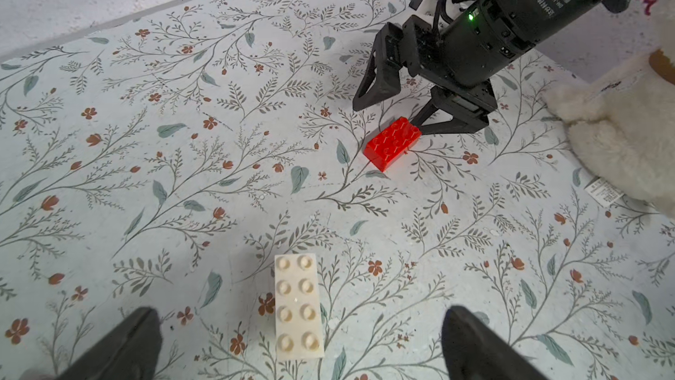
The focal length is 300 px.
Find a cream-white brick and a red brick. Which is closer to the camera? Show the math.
Cream-white brick: at (299, 307), depth ≈ 21.1 cm
Red brick: at (392, 143), depth ≈ 34.3 cm
Depths: 21.1 < 34.3
Answer: cream-white brick
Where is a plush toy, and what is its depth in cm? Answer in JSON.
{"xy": [657, 135], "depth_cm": 32.2}
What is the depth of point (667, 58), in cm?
31.6
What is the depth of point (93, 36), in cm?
41.5
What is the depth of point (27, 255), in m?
0.266
